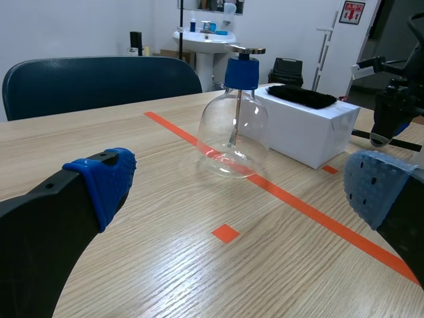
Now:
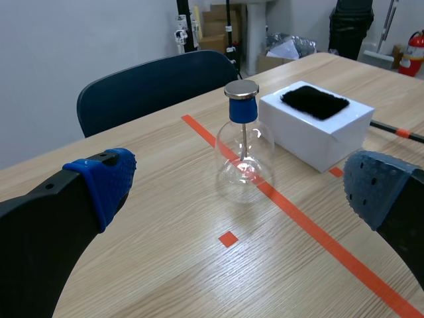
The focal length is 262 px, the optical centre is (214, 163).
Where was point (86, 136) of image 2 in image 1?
[10, 119]
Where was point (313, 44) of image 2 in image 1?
hidden
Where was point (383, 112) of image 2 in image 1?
hidden
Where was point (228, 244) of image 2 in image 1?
[227, 239]
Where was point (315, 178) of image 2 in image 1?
[309, 174]
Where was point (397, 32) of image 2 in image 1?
hidden
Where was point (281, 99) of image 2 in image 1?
[268, 91]
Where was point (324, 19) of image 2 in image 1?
[264, 77]
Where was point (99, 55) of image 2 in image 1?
hidden
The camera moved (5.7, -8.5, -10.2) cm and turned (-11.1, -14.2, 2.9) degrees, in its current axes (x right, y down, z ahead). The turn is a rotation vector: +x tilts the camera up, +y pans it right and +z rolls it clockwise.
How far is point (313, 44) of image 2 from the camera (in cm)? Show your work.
Match in image 1: hidden, so can't triangulate
Estimated depth ~ 217.5 cm
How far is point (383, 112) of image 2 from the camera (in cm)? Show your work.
Match in image 1: hidden, so can't triangulate
Estimated depth ~ 54.9 cm
